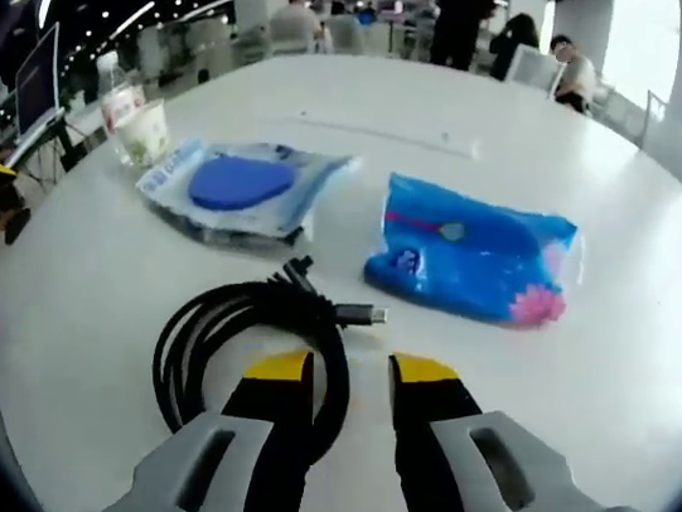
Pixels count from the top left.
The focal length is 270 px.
Is the blue packet at pixel (475, 261) nearer to the point the photo was taken from than the surface at (400, 39)? Answer yes or no.
=> yes
Is the surface at (391, 198) nearer to the point the photo was taken from than the blue disc at pixel (237, 187)? Answer yes or no.
=> yes
Is the cup at pixel (141, 133) nearer to the point the photo was taken from than the surface at (184, 85)? Answer yes or no.
=> yes
Is the surface at (213, 331) nearer to the point the photo was taken from than the surface at (385, 457)? Answer yes or no.
=> no
Is the surface at (260, 86) nearer to the point the photo was taken from than the surface at (314, 347)? Answer yes or no.
=> no
How far is the surface at (260, 86) from the surface at (213, 331) in m? Roughly is fine. Digits only.
=> 0.55
